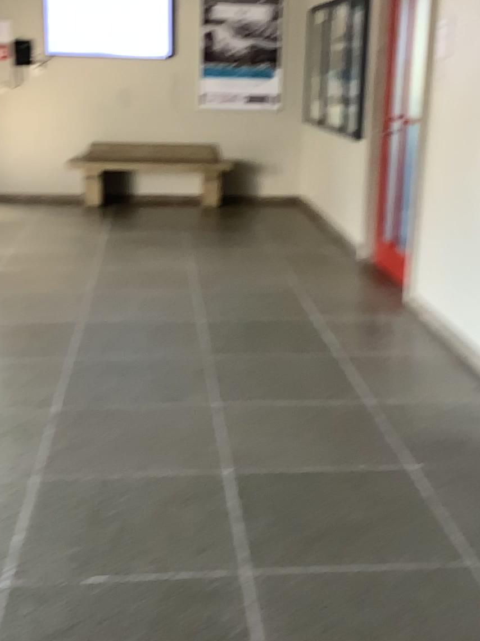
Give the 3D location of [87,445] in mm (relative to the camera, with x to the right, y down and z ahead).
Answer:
(-595, 488, 3544)

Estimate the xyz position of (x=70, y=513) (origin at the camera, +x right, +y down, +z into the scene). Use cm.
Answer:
(-56, 64, 300)

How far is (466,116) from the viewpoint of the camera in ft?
15.1

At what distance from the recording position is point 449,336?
4.87 metres

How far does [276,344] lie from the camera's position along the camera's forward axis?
4.86 meters

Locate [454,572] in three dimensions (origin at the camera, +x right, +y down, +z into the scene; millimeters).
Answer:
(636, 747, 2696)

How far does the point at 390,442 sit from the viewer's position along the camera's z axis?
3.63 m

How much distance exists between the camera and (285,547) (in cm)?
282

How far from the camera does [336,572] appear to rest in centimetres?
268

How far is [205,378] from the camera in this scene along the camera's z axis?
434 cm

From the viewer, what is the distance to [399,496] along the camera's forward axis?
3162mm

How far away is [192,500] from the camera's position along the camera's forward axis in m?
3.12
